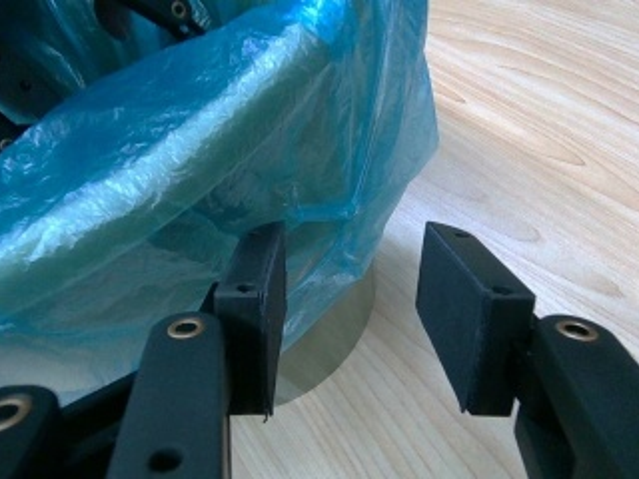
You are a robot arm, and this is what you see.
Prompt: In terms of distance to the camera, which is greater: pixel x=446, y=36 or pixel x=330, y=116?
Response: pixel x=446, y=36

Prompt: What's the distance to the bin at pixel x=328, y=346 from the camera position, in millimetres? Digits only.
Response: 248

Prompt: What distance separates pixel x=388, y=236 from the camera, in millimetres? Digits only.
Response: 286

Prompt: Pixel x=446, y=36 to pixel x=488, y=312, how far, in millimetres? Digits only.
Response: 372

